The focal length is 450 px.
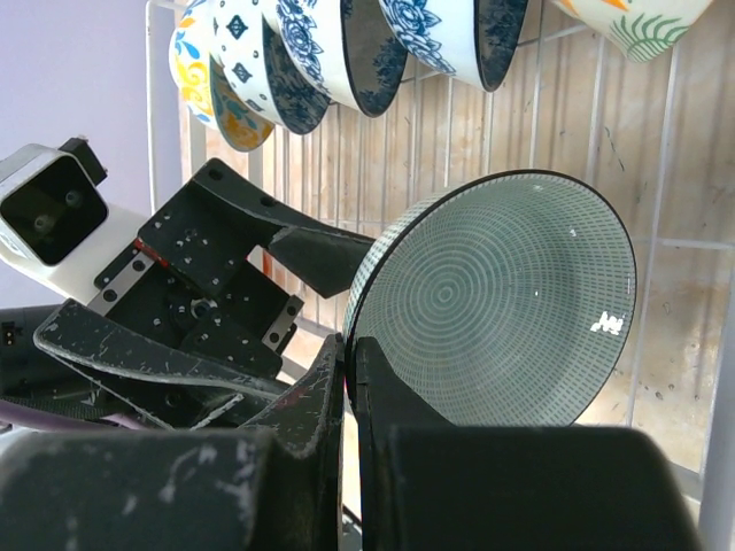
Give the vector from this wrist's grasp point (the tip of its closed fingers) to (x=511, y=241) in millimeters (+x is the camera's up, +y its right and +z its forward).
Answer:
(34, 57, 17)

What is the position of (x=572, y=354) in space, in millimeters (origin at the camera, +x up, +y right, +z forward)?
(-29, 80, 175)

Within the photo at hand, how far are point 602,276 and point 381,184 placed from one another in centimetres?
22.1

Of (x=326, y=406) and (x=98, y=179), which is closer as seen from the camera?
(x=326, y=406)

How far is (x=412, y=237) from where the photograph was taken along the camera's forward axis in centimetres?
15.2

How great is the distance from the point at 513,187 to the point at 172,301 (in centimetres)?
17.9

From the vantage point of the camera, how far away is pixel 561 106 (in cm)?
23.5

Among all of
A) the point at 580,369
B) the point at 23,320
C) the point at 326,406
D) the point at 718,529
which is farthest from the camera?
the point at 23,320

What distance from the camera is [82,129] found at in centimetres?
73.3

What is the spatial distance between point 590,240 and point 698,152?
0.263 ft

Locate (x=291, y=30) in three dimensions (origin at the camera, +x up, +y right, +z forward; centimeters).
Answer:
(10.6, -3.2, 19.0)

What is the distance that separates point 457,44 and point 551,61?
0.12 meters

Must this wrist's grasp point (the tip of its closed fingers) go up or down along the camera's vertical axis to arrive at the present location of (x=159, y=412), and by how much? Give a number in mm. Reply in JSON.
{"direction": "down", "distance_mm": 39}

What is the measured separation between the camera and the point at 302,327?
481 mm

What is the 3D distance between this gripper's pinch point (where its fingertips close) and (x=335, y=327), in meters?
0.28

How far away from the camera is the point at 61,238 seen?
0.691ft

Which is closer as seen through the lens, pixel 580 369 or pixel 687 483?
pixel 580 369

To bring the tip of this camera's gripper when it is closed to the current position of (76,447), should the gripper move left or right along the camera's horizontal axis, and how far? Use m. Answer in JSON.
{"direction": "left", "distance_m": 0.018}

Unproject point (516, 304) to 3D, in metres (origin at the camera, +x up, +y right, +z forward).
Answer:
(-0.010, 0.060, 0.181)

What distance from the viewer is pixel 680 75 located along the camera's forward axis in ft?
0.63

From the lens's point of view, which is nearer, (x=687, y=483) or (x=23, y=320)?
(x=687, y=483)

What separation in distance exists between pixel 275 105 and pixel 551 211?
0.17 meters

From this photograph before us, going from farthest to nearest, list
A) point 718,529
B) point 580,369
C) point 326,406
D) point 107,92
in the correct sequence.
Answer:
point 107,92 > point 718,529 > point 580,369 > point 326,406

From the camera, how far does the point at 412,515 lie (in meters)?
0.03

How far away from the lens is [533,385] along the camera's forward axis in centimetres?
17.8

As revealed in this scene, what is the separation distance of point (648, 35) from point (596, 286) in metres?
0.08

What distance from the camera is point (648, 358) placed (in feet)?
0.70
